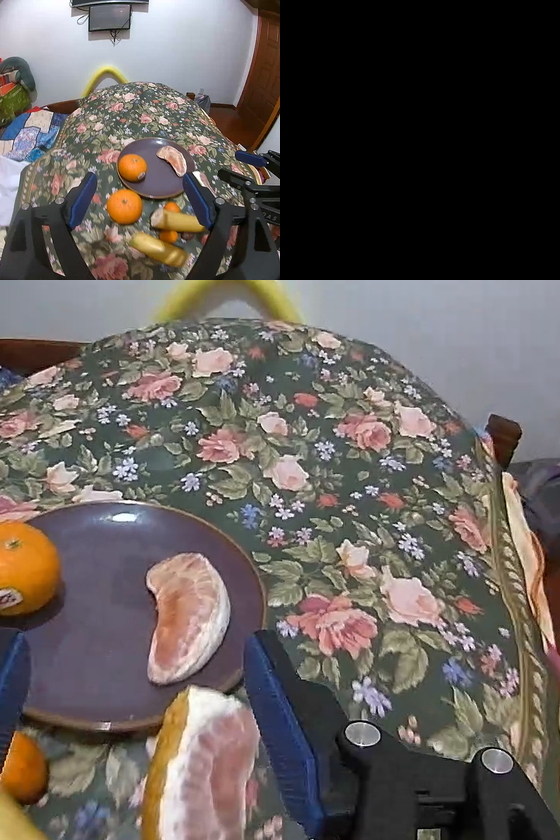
Measured from the camera, the spot at pixel (204, 648) is 266 mm away.
The segment joining the spot at pixel (491, 457) and the dark purple plate at pixel (101, 694) has a length of 541 mm.
Along the camera's viewing axis, the dark purple plate at pixel (101, 694) is 241 mm out.
The camera is separated from the peeled pomelo segment at pixel (186, 616) by 275 mm.
Seen from the camera, the floral-covered table at pixel (303, 476) lies at a depth of 454 mm.
The spot at pixel (491, 457) lies at roughly 576 mm from the camera.
Depth-wise, of the spot at pixel (322, 836) and the spot at pixel (528, 638), the nearer is the spot at pixel (322, 836).
The spot at pixel (144, 333) is at a depth of 643 mm.
